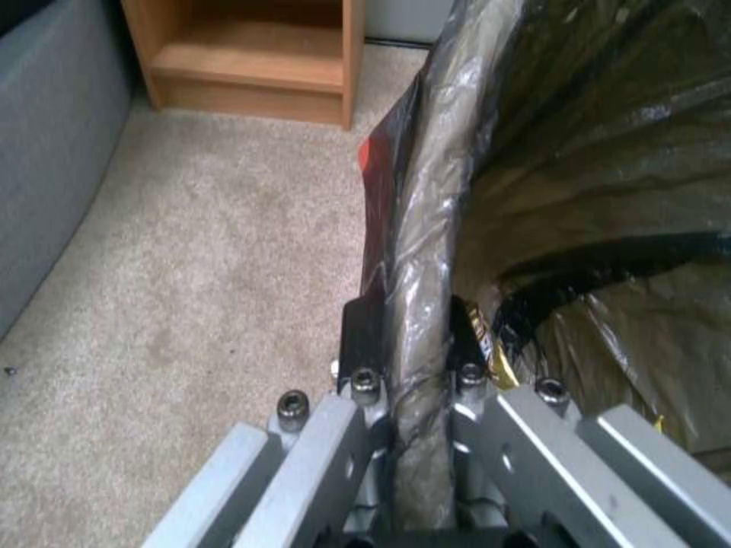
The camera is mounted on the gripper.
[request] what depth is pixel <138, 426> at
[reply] approx. 400 millimetres
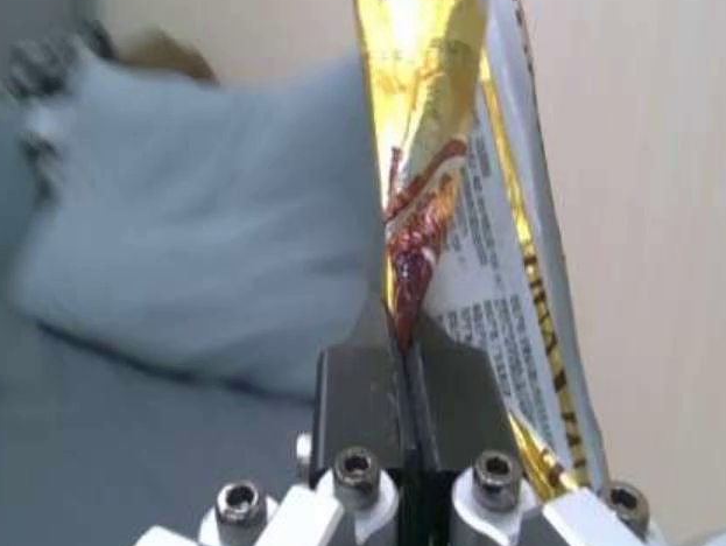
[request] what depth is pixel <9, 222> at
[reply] approx. 1322 millimetres
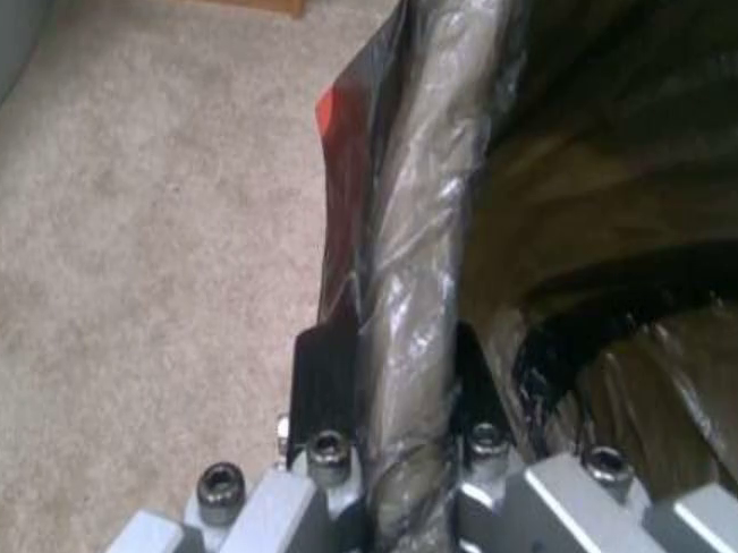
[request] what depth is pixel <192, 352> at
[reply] approx. 554 millimetres
